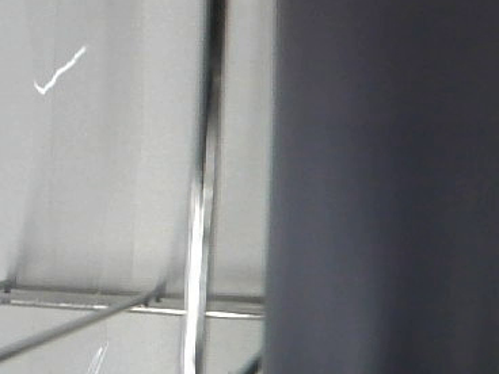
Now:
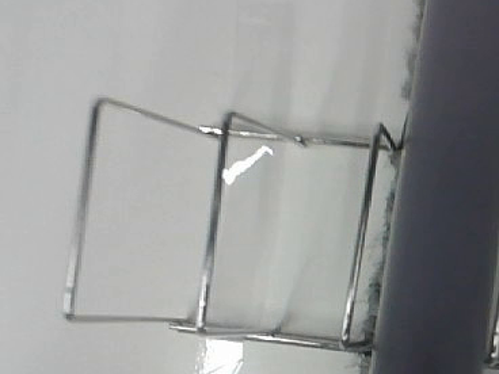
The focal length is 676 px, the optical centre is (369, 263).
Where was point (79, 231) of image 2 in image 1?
out of view
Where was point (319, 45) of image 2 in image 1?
out of view
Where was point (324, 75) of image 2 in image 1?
out of view
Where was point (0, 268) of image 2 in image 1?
out of view
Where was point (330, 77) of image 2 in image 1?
out of view
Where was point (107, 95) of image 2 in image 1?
out of view
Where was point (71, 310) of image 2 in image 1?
out of view
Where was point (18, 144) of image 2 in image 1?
out of view
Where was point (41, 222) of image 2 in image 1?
out of view
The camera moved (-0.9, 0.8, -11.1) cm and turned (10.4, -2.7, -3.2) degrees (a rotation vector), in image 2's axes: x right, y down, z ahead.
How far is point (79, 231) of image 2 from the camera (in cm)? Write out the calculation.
Same point in image 1: out of view, so can't triangulate
Estimated depth ≈ 28.8 cm
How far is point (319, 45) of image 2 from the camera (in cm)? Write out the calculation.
Same point in image 1: out of view, so can't triangulate
Estimated depth ≈ 28.3 cm
